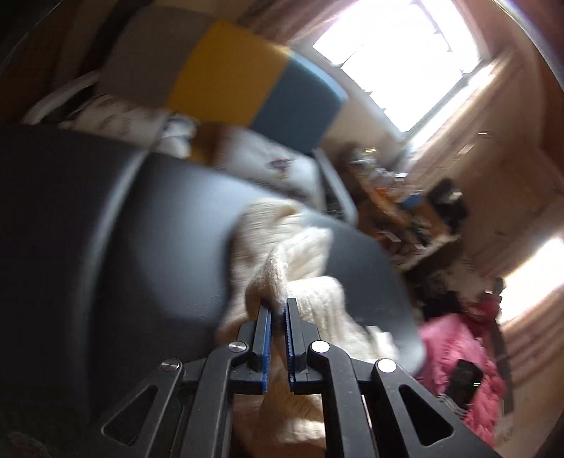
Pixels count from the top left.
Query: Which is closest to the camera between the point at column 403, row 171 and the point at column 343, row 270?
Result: point at column 343, row 270
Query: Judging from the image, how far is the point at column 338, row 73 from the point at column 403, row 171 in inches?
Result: 36.1
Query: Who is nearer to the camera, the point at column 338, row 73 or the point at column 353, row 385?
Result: point at column 353, row 385
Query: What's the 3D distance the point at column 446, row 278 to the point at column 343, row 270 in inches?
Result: 102.0
